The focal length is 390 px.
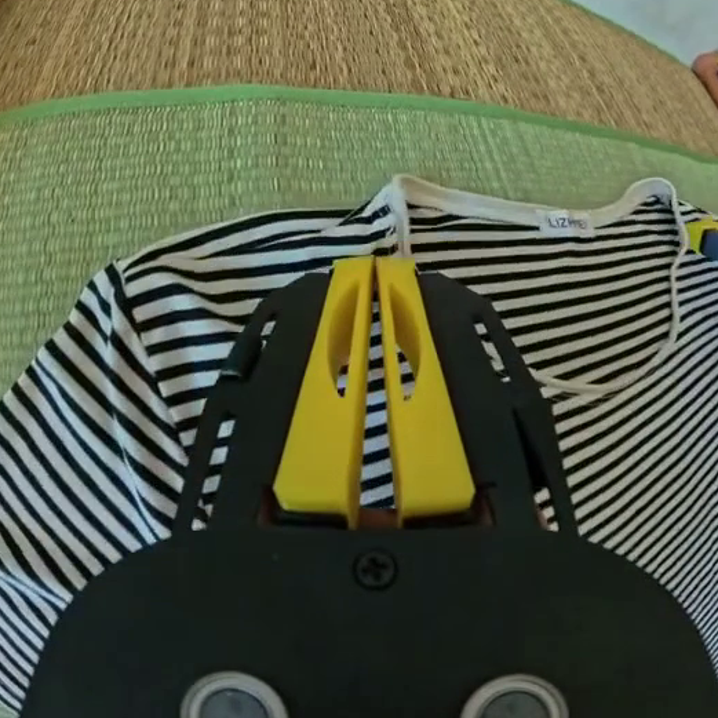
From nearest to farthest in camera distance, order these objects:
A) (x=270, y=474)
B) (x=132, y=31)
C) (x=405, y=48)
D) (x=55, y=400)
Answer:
(x=270, y=474) < (x=55, y=400) < (x=132, y=31) < (x=405, y=48)

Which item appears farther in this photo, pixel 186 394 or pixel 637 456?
pixel 637 456

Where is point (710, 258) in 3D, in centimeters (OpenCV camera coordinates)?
(35.6, -8.3, 28.4)

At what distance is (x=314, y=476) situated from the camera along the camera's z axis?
0.071 metres

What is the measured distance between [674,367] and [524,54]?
0.313m

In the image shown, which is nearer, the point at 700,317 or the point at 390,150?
the point at 390,150

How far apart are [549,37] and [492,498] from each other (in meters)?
0.468

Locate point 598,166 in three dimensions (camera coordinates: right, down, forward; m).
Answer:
(0.207, -0.157, 0.264)

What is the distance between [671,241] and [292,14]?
1.239 feet

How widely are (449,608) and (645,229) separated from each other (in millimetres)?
342

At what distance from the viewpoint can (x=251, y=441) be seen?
0.249 ft

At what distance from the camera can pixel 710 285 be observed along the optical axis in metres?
0.274

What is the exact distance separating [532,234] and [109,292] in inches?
9.34

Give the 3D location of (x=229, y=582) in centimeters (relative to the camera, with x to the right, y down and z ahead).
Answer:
(-1.9, 3.4, 5.3)

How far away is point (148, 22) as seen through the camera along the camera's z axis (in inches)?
7.15

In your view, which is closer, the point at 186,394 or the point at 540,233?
the point at 186,394

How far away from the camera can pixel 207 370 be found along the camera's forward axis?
15.8 centimetres

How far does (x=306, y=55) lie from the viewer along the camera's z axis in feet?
0.684

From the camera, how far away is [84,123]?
164mm

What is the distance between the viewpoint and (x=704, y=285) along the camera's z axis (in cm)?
27.1

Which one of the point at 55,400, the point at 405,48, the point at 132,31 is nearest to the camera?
the point at 55,400

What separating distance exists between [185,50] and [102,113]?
73 millimetres

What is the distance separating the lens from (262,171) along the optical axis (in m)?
0.186
